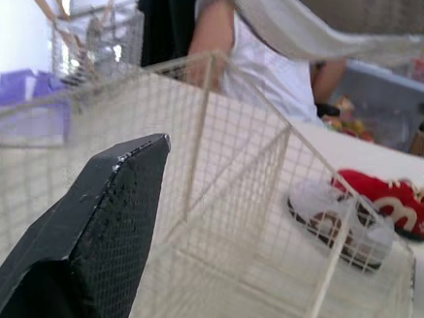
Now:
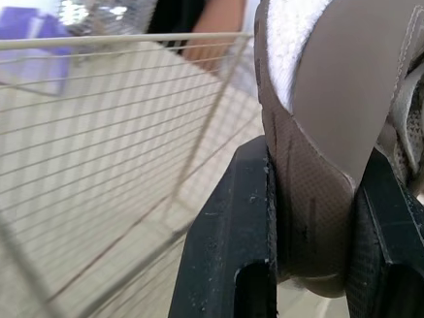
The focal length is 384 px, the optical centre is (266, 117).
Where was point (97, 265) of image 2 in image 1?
hidden
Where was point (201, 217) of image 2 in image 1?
on the gripper
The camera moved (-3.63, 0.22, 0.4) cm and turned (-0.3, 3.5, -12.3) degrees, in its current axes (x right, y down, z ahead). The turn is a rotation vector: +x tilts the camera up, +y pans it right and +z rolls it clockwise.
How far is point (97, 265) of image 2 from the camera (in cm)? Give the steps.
Same point in image 1: hidden, so can't triangulate
Estimated depth ≈ 31.7 cm
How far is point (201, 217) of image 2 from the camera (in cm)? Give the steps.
Same point in image 1: it moves with the camera, so can't triangulate
Estimated depth ≈ 6.4 cm
